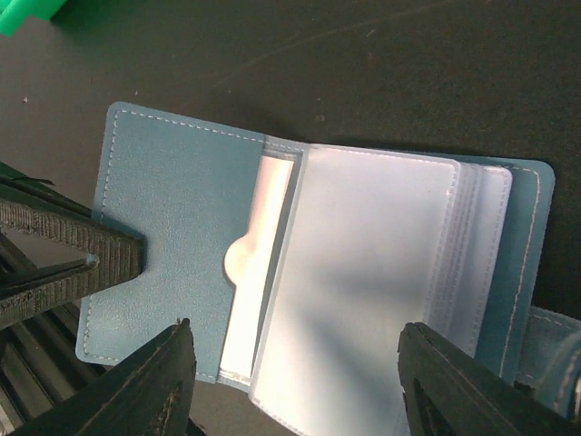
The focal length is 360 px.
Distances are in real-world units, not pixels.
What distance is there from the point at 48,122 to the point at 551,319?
0.329 m

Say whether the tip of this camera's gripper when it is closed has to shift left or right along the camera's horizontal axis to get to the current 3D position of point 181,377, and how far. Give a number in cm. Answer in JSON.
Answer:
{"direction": "left", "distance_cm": 2.8}

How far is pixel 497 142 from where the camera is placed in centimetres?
10.9

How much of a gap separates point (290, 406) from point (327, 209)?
6.9 centimetres

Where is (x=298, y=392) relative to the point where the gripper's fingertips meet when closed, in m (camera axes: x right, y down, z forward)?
(0.001, 0.026, 0.025)

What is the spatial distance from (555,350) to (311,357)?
69 mm

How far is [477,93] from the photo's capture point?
0.375ft

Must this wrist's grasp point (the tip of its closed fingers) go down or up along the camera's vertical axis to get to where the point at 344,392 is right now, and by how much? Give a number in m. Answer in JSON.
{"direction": "down", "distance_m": 0.021}

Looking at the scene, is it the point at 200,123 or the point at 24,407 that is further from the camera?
the point at 24,407

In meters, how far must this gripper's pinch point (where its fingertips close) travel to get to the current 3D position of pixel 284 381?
0.038

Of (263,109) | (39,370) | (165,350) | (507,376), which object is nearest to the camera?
(165,350)

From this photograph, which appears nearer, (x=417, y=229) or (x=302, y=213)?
(x=417, y=229)

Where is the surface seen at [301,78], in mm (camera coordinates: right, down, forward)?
(6, -60, 152)

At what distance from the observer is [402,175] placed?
0.361 feet

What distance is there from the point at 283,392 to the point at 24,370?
21.7 centimetres

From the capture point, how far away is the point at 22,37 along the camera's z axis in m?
0.323

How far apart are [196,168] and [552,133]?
11.5cm

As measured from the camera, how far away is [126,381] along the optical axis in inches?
2.48

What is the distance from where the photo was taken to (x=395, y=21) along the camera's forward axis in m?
0.132

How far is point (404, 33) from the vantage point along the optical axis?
0.130m

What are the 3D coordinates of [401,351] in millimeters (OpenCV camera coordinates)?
(31, 35, 94)

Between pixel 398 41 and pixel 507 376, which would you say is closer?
pixel 507 376

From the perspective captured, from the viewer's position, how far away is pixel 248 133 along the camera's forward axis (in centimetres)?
13.3

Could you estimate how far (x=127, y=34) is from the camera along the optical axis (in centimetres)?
22.9

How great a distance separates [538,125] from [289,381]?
11.4 centimetres

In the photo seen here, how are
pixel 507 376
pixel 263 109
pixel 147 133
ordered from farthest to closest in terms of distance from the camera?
1. pixel 263 109
2. pixel 147 133
3. pixel 507 376

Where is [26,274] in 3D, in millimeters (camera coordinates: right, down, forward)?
(-102, 22, 138)
